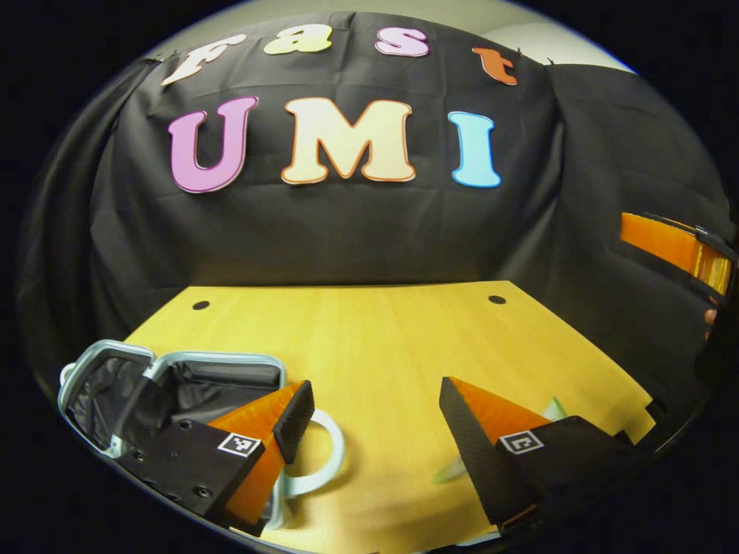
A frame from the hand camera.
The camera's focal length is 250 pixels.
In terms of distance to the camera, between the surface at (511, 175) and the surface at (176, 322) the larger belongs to the surface at (511, 175).
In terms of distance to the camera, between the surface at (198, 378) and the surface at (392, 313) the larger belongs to the surface at (392, 313).
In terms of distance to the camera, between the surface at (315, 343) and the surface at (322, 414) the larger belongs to the surface at (315, 343).
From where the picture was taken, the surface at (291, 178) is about five hundred thirty-eight millimetres away.
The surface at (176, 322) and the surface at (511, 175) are one thousand forty-eight millimetres apart.
